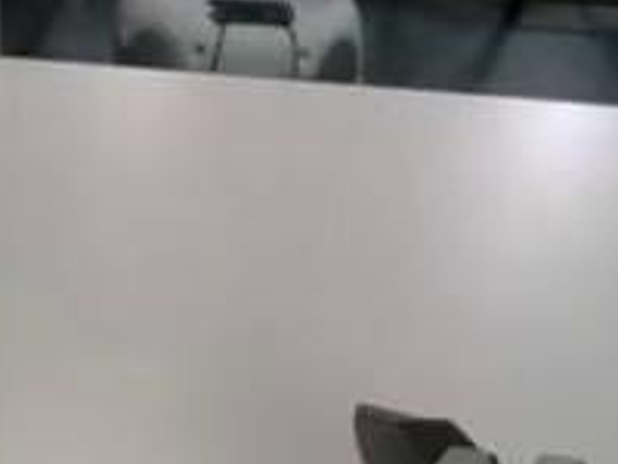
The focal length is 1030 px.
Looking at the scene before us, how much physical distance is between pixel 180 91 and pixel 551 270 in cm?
23.2

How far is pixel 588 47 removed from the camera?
10.322ft

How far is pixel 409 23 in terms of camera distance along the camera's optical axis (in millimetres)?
3127

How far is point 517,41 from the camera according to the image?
3104mm

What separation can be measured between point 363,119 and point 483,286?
0.163 meters

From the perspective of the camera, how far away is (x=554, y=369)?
40.0 cm

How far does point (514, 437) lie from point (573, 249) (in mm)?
141

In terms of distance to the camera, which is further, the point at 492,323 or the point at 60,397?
the point at 492,323

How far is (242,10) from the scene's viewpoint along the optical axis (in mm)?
2263

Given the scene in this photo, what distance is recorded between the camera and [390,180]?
0.515 m

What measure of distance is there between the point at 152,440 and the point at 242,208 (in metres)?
0.163

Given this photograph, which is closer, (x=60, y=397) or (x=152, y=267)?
(x=60, y=397)

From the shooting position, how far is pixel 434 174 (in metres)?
0.527

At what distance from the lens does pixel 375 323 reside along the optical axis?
1.347ft

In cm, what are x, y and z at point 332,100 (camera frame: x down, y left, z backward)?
(-7.4, -1.1, -59.2)

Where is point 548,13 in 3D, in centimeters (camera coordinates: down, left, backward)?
(-67.7, -73.5, -335.1)

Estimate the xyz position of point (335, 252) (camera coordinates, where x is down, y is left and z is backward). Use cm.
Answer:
(0.9, -1.0, -45.3)

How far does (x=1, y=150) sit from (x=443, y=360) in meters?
0.241

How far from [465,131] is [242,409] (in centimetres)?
27.2

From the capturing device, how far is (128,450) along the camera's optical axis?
330 millimetres
